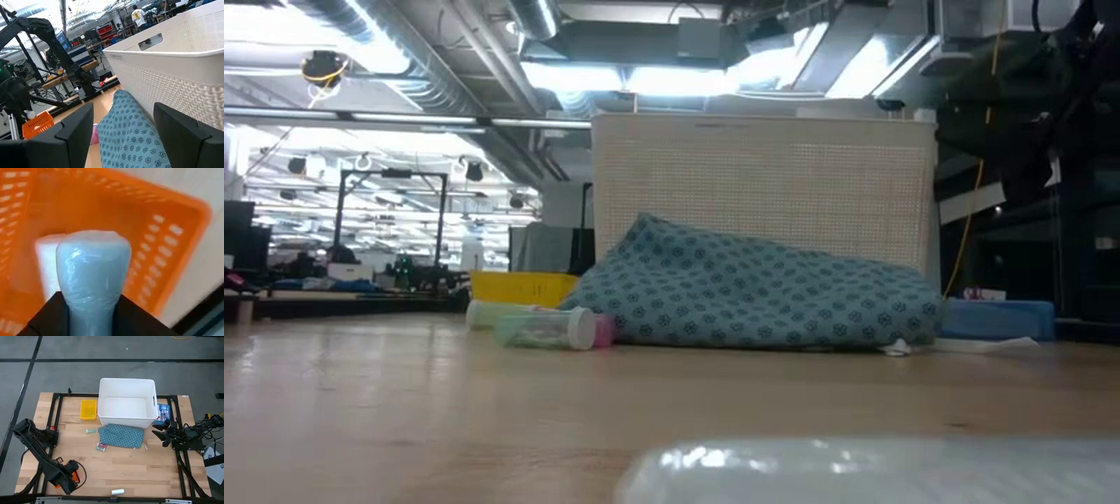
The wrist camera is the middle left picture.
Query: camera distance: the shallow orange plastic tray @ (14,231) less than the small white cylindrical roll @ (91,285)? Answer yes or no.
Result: no
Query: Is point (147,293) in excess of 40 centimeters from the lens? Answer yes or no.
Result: no
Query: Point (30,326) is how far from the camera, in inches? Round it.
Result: 3 inches
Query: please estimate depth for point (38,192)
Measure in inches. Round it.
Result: 7 inches
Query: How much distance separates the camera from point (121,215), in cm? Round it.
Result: 20 centimeters
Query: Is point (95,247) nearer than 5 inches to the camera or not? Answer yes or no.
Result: yes
